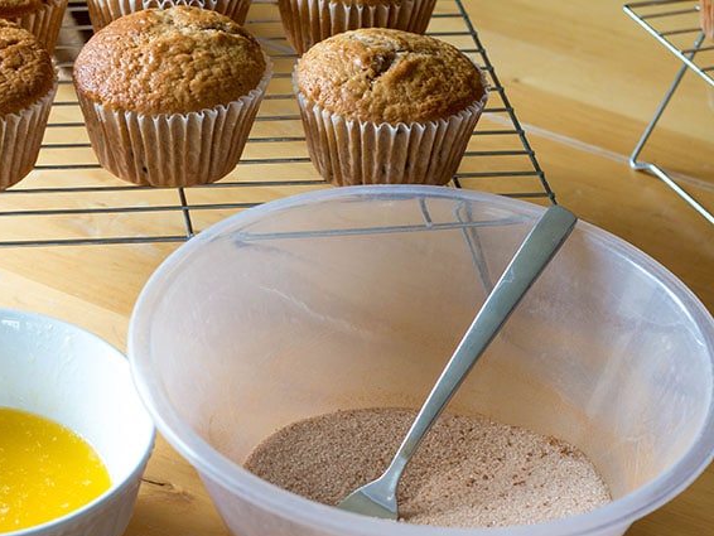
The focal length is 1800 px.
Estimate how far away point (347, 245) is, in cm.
62.1
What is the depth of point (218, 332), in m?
0.601
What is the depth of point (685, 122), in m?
0.823
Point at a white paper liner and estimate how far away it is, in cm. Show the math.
Location: (172, 139)
Edges: (93, 149), (250, 129)
Span in the image = √((250 - 93)² + (149 - 129)²) = 158 px
Actual span ≈ 6.0 cm
Depth = focal length × actual span / span in the image = 1800 × 6.0 / 158 = 68.4 cm
